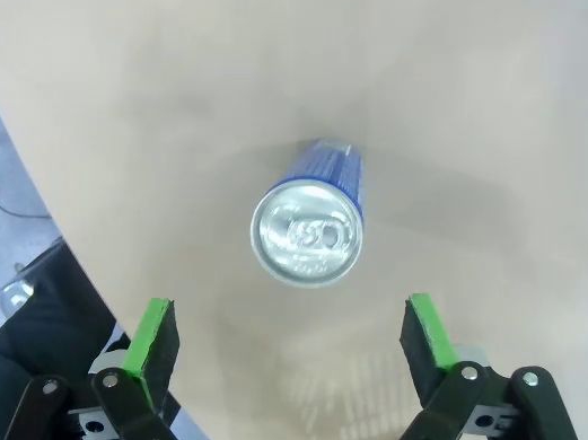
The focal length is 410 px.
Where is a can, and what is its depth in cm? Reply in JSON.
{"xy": [307, 222], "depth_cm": 18.7}
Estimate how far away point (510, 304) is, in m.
0.301
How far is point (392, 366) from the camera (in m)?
0.342
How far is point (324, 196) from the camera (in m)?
0.182
